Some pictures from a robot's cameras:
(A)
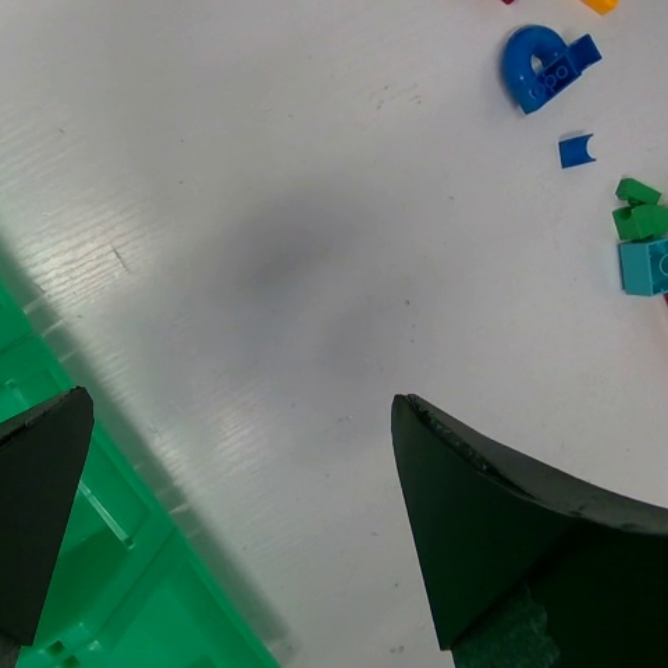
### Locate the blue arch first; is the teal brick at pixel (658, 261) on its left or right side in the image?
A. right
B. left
A

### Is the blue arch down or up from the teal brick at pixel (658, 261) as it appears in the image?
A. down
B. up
B

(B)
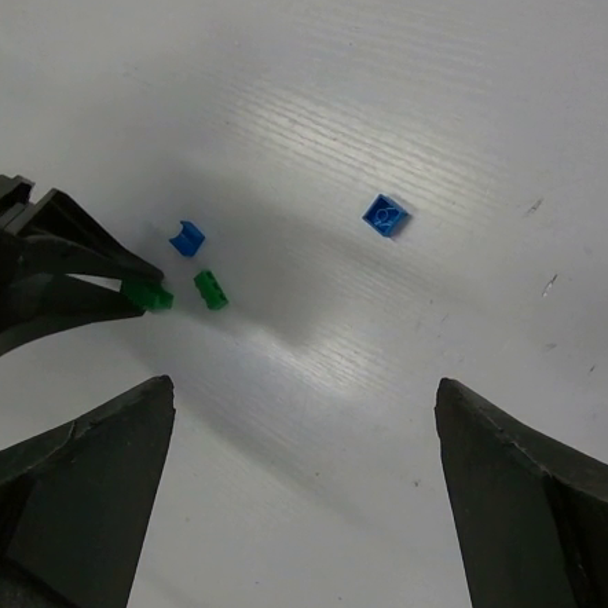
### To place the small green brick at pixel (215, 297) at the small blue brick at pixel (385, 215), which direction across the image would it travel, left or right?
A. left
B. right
B

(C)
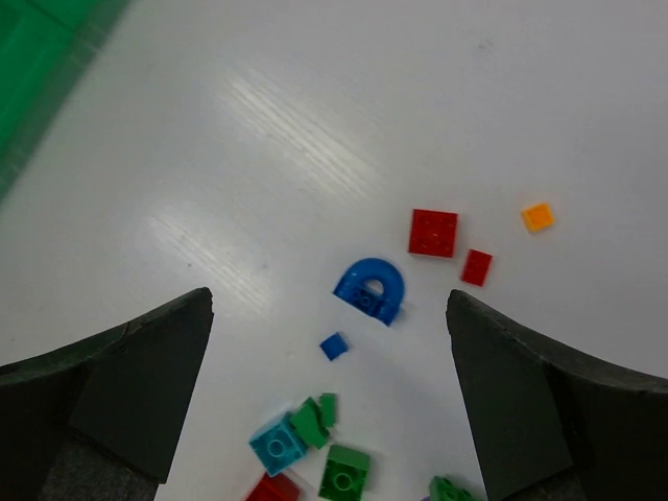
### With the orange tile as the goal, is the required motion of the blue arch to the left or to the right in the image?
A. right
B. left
A

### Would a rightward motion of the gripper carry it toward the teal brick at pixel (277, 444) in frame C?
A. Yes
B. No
B

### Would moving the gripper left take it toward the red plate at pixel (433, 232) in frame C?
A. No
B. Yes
A

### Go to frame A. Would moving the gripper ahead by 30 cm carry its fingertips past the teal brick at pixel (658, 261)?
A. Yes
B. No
A

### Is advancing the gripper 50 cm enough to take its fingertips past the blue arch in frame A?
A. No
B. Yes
B

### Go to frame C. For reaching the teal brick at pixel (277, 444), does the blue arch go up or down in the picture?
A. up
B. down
B

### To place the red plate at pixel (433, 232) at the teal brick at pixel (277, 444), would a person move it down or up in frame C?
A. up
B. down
B

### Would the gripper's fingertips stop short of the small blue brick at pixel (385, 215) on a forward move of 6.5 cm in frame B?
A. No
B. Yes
B

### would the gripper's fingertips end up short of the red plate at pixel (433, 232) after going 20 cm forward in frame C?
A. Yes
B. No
B

